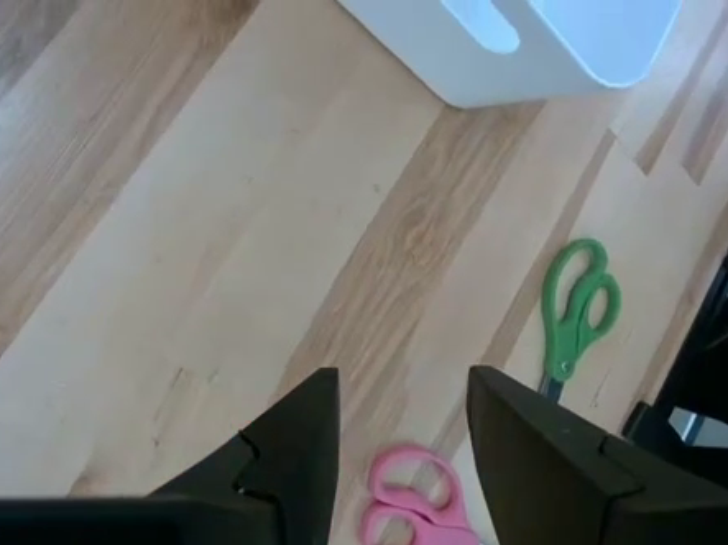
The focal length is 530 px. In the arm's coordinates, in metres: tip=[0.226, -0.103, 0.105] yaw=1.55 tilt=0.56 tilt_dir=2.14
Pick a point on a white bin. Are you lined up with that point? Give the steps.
White bin: pixel (497, 51)
Where the gripper would land: (252, 335)
Error right in the picture: about 0.070 m
Error up in the picture: about 0.103 m
Picture right, in the arm's axes = (cos(yaw), sin(yaw)) = (cos(1.55), sin(1.55)) = (0.021, 1.000)
Picture up, in the arm's axes = (-sin(yaw), cos(yaw)) = (-1.000, 0.021)
Move = error right * picture right + error up * picture up = 0.070 * (0.021, 1.000) + 0.103 * (-1.000, 0.021) = (-0.102, 0.072) m
Goal = tip + move = (0.226, -0.103) + (-0.102, 0.072) = (0.124, -0.031) m
Distance to move = sqrt((-0.102)^2 + 0.072^2) = 0.125 m
Lined up (within 0.02 m)? 0.125 >= 0.02, so no
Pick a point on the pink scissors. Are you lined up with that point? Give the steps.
Pink scissors: pixel (446, 539)
Where the gripper would land: (252, 335)
Error right in the picture: about 0.098 m
Error up in the picture: about -0.108 m
Picture right, in the arm's axes = (cos(yaw), sin(yaw)) = (cos(1.55), sin(1.55)) = (0.021, 1.000)
Picture up, in the arm's axes = (-sin(yaw), cos(yaw)) = (-1.000, 0.021)
Move = error right * picture right + error up * picture up = 0.098 * (0.021, 1.000) + (-0.108) * (-1.000, 0.021) = (0.110, 0.096) m
Goal = tip + move = (0.226, -0.103) + (0.110, 0.096) = (0.336, -0.007) m
Distance to move = sqrt(0.110^2 + 0.096^2) = 0.146 m
Lined up (within 0.02 m)? 0.146 >= 0.02, so no
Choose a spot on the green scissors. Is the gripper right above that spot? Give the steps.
Green scissors: pixel (574, 334)
Where the gripper would land: (252, 335)
Error right in the picture: about 0.178 m
Error up in the picture: about -0.007 m
Picture right, in the arm's axes = (cos(yaw), sin(yaw)) = (cos(1.55), sin(1.55)) = (0.021, 1.000)
Picture up, in the arm's axes = (-sin(yaw), cos(yaw)) = (-1.000, 0.021)
Move = error right * picture right + error up * picture up = 0.178 * (0.021, 1.000) + (-0.007) * (-1.000, 0.021) = (0.011, 0.178) m
Goal = tip + move = (0.226, -0.103) + (0.011, 0.178) = (0.237, 0.075) m
Distance to move = sqrt(0.011^2 + 0.178^2) = 0.178 m
Lined up (within 0.02 m)? 0.178 >= 0.02, so no
